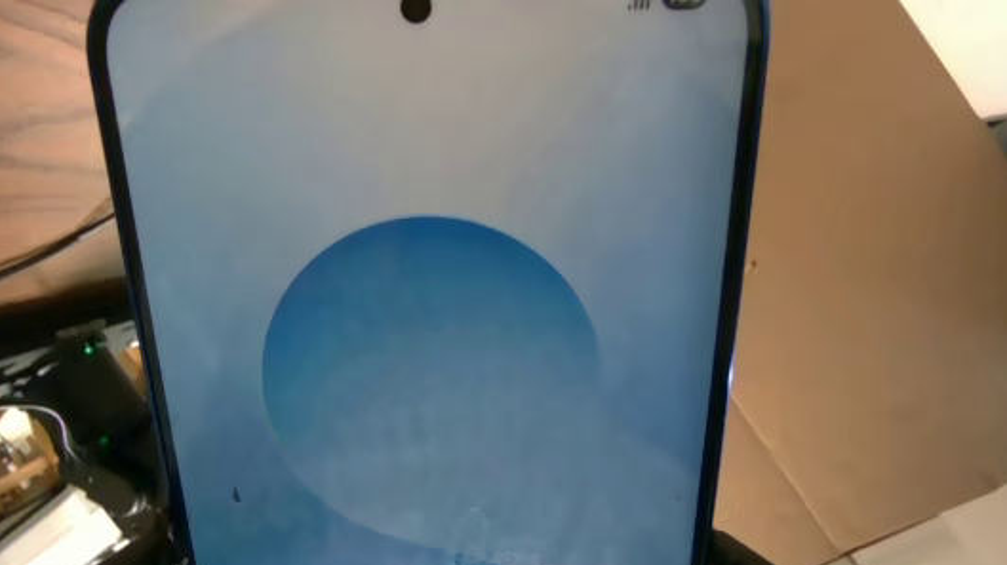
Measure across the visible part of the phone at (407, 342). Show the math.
Actual size ~ 7.4 cm
Edge pixels: (143, 342), (731, 342)
Size in the image = 731 - 143 = 588 px
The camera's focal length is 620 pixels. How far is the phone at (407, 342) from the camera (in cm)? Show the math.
Depth = focal length * actual size / size in the image = 620 * 7.4 / 588 = 7.8 cm
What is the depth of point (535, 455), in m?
0.08
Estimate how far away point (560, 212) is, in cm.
7.2
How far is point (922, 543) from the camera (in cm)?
251.4
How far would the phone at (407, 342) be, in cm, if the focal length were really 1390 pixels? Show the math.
Depth = focal length * actual size / size in the image = 1390 * 7.4 / 588 = 17.5 cm
